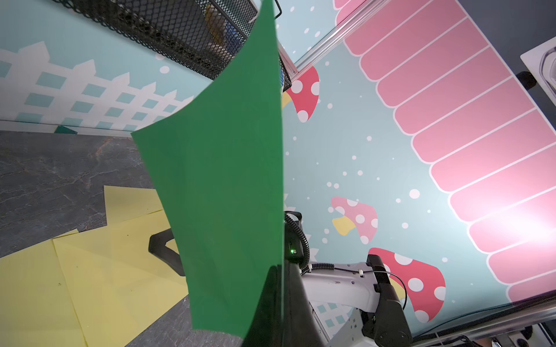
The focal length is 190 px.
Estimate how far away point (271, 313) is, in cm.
6.5
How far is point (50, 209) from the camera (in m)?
0.32
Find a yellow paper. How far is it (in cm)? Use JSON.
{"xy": [124, 287], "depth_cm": 34.5}
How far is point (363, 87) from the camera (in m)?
0.69
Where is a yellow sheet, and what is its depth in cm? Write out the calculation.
Location: (128, 203)
Edges: (127, 187), (135, 217)
Apparent size = √((135 − 127)² + (217 − 187)²) = 31 px
Physical size ≈ 6.8 cm
Distance = focal length × physical size / apparent size = 190 × 6.8 / 31 = 41.7 cm
